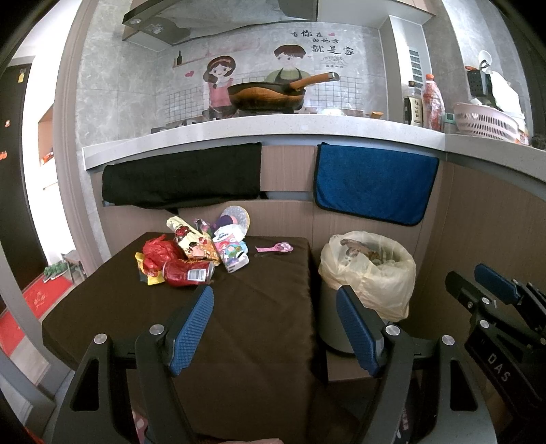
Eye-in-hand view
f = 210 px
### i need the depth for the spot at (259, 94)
60.8 cm

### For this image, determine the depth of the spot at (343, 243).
48.2 cm

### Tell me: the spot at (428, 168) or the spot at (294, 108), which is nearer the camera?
the spot at (428, 168)

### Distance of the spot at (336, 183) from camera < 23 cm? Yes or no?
no

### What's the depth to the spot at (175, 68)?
89.9 cm

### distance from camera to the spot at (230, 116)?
101.7 cm

